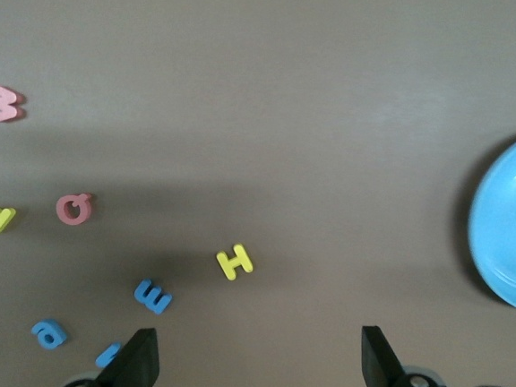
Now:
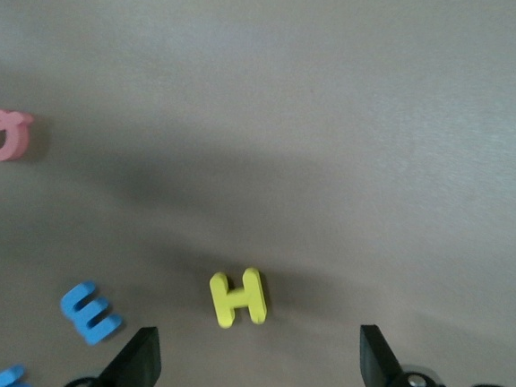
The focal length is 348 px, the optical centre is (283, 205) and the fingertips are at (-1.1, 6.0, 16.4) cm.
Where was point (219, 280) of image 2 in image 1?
[221, 254]
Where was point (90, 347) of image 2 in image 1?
[158, 316]
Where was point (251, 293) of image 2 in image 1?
[241, 257]
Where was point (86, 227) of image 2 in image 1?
[137, 247]
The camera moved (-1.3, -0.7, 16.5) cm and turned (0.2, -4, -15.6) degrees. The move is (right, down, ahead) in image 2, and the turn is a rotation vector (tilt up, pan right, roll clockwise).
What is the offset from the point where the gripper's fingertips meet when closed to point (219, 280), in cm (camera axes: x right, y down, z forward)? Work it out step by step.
In image 1: (221, 254)
Lens distortion: small
With the camera's turn undone = (221, 254) rotated by (-0.2, 4, 15.6) degrees = (235, 240)
Shift in y = 240 - 280 = -40 px
Pixels from centre = 240 - 205 = 35 px
Depth = (focal length · move down - pixels from centre · move ahead) / shift = (348 · (-0.7) - 35 · 16.5) / (-40) = (-243.6 - 577.5) / (-40) = -821.1 / (-40) = 20.5 cm
Right of the camera = (x - centre x) · depth / focal length = (219 - 283) · 20.5 / 348 = -3.8 cm
Down from the camera = (y - centre y) · depth / focal length = (280 - 205) · 20.5 / 348 = 4.4 cm
From the fingertips = (right, down, depth) - fingertips = (-3.8, 4.4, 20.5) - (-1.1, 6.0, 16.4) = (-2.7, -1.6, 4.1) cm
Would closing now pinch that exact spot? no
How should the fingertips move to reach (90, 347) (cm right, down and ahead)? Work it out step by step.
In image 1: (158, 316)
Lens distortion: small
With the camera's turn undone = (158, 316) rotated by (-0.2, 4, 15.6) degrees = (160, 281)
Shift in x = 160 - 90 = 70 px
Pixels from centre = 160 - 283 = -123 px
Depth = (focal length · move right - pixels from centre · move ahead) / shift = (348 · (-1.3) - (-123) · 16.5) / 70 = (-452.4 - (-2029.5)) / 70 = 1577.1 / 70 = 22.5 cm
Right of the camera ≈ -12.6 cm
Down from the camera ≈ 9.3 cm
From the fingertips = (right, down, depth) - fingertips = (-12.6, 9.3, 22.5) - (-1.1, 6.0, 16.4) = (-11.5, 3.3, 6.1) cm
Would closing now pinch that exact spot? no
